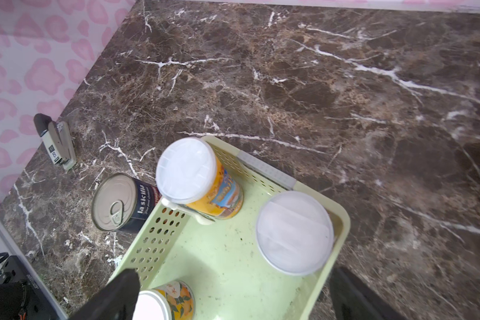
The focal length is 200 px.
> What gripper opening do I need for the red-labelled can? (Unit: cm)
8.4 cm
> how far is it the stapler at (55,144) to the red-labelled can at (116,203)
(Unit: cm)
33.1 cm
